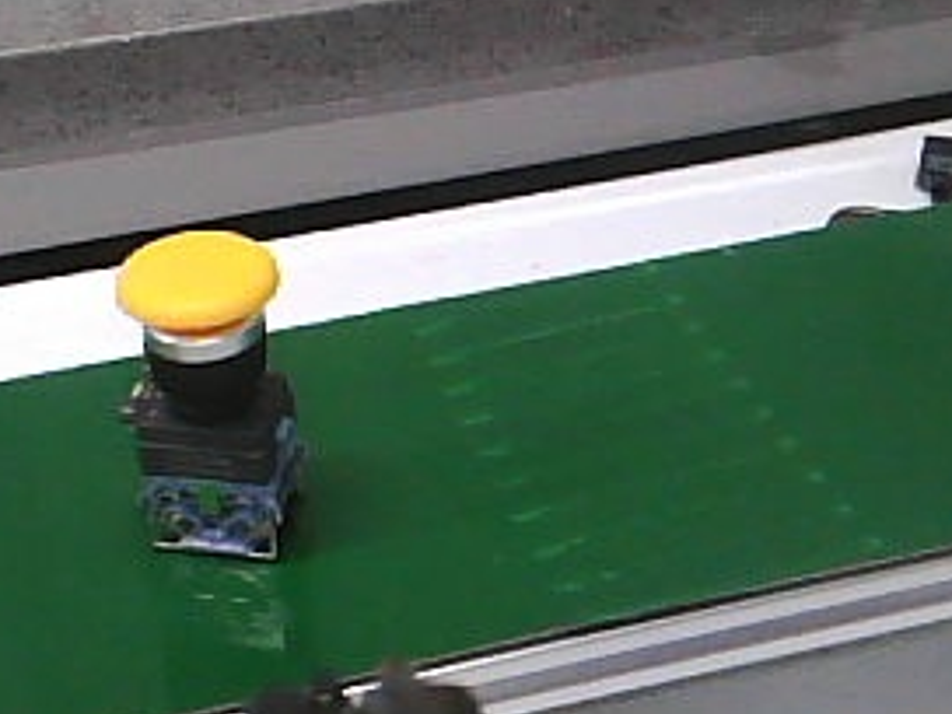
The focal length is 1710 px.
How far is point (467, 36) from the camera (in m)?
0.656
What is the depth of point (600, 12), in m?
0.664
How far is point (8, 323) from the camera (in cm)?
64.6
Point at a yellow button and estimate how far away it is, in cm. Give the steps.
Location: (194, 281)
Endpoints: (120, 283), (278, 283)
Span in the image = 278 - 120 = 158 px
Actual span: about 3.6 cm
Depth = focal length * actual span / span in the image = 1710 * 3.6 / 158 = 39.0 cm
